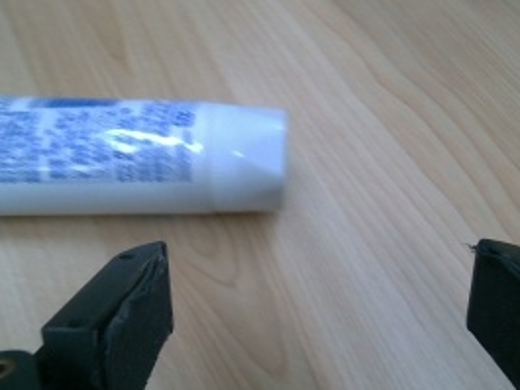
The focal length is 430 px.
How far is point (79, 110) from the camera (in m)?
0.144
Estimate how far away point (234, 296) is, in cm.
15.8
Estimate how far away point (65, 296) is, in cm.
15.1
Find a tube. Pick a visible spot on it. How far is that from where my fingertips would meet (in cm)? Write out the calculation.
Where the fingertips would meet: at (317, 259), depth ≈ 11.2 cm
Tube: at (79, 149), depth ≈ 14.0 cm
Forward = object depth − fingertip depth = 14.0 − 11.2 = 2.8 cm
Right of the fingertips ≈ -7.6 cm
Down from the fingertips ≈ -3.4 cm
Straight-line distance = √(forward² + right² + down²) = √(2.8² + (-7.6)² + (-3.4)²) = 8.8 cm
